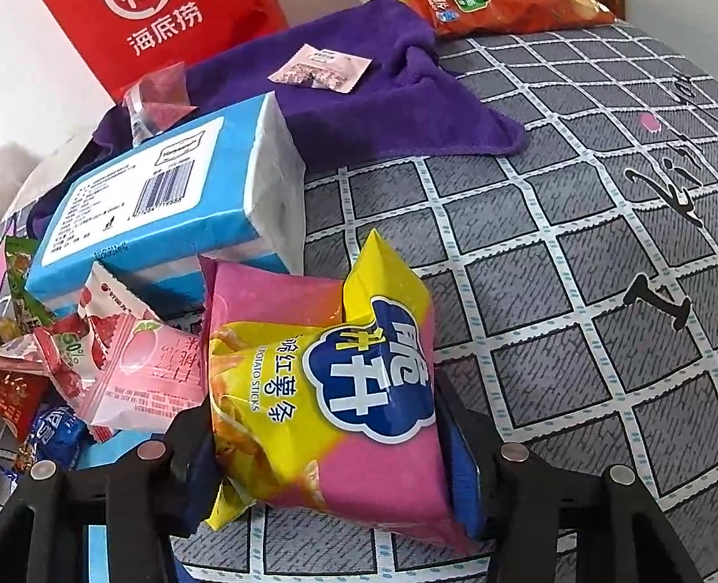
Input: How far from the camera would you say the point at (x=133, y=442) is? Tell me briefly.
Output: Close to 14.7 cm.
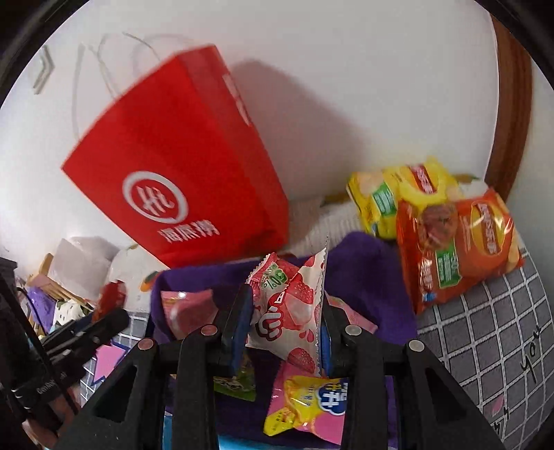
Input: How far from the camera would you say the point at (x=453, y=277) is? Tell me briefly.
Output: Close to 16.7 cm.
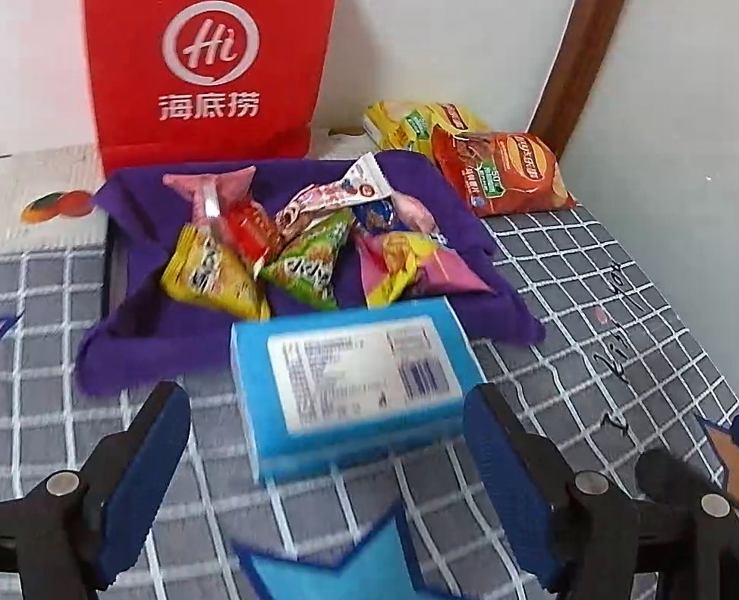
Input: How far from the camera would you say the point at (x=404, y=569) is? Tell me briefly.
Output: Close to 26.0 cm.
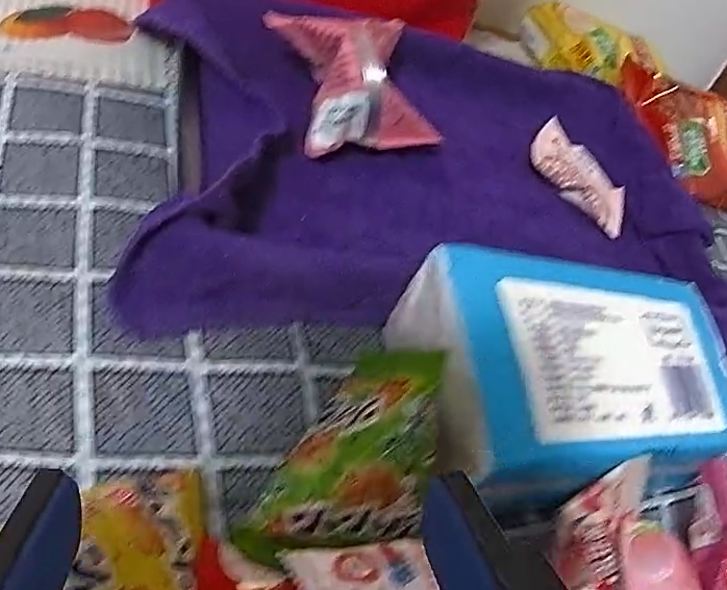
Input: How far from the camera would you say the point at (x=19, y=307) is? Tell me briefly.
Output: Close to 21.4 cm.
